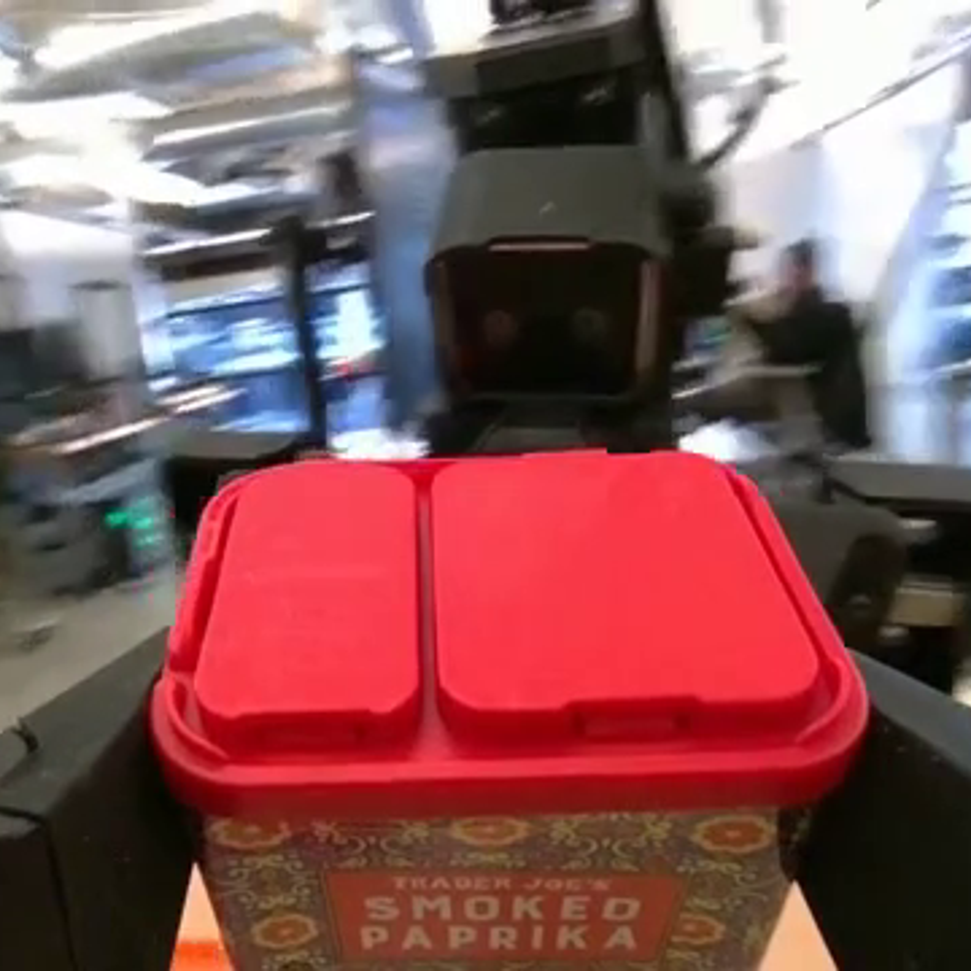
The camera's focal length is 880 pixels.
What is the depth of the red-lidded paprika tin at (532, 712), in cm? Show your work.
Actual size ≈ 6.4 cm
Endpoints: (152, 712), (864, 712)
Size in the image = 864 - 152 = 712 px
Depth = focal length × actual size / size in the image = 880 × 6.4 / 712 = 7.9 cm
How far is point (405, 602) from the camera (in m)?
0.087
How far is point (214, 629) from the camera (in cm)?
8.5
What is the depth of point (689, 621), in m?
0.083
